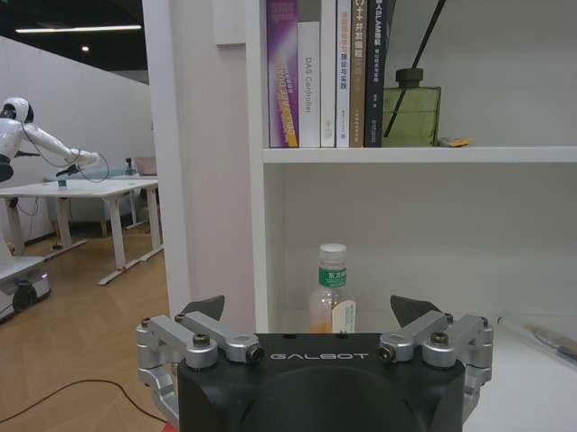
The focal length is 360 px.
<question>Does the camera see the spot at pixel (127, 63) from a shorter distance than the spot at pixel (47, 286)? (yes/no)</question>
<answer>no</answer>
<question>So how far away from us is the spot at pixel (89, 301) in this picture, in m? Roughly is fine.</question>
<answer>2.5 meters</answer>
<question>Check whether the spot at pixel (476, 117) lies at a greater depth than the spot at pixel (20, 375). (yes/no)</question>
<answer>no</answer>
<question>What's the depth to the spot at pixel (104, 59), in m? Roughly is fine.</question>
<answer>5.6 meters</answer>
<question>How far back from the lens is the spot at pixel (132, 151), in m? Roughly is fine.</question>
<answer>5.3 meters</answer>
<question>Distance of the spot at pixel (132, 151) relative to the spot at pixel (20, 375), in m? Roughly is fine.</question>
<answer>4.1 meters</answer>
